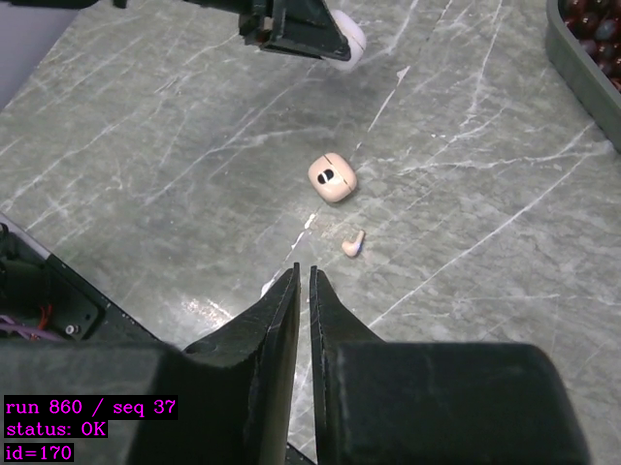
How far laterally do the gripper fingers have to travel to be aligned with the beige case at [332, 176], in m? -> right: 0.019 m
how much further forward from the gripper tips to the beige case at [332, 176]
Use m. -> 0.229 m
